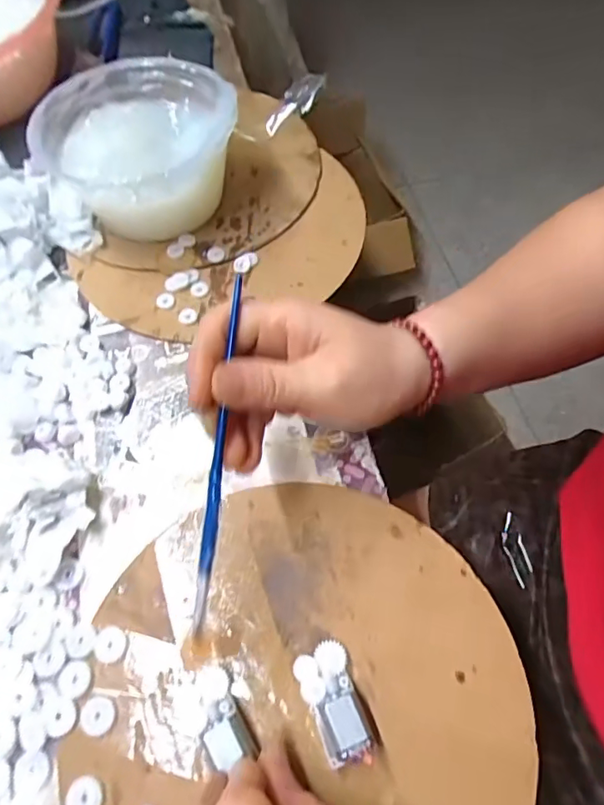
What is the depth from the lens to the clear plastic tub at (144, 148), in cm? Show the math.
Edges: (25, 134), (231, 134)
Real span across the view ≈ 16.0 cm
Apparent span = 231 - 25 = 206 px
Focal length ≈ 520 px
Distance = focal length * real span / apparent span = 520 * 16.0 / 206 = 40.4 cm
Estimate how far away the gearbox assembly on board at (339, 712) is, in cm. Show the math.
Edges: (317, 645), (360, 761)
Real span across the view ≈ 6.0 cm
Apparent span = sqrt((360 - 317)^2 + (761 - 645)^2) = 124 px
Distance = focal length * real span / apparent span = 520 * 6.0 / 124 = 25.2 cm
